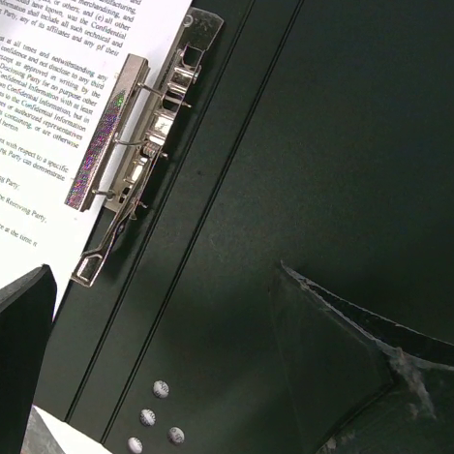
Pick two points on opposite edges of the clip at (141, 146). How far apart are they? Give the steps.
True size: about 3.3 cm
Edges: (97, 127), (166, 157)
Apparent size = sqrt((166 - 97)^2 + (157 - 127)^2) = 75 px
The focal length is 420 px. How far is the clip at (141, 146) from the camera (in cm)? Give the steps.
Depth = focal length * true size / apparent size = 420 * 3.3 / 75 = 18.5 cm
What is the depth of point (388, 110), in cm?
17.2
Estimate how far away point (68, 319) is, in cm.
20.2
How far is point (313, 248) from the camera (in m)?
0.177
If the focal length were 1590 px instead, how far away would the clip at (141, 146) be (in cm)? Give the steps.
Depth = focal length * true size / apparent size = 1590 * 3.3 / 75 = 70.0 cm
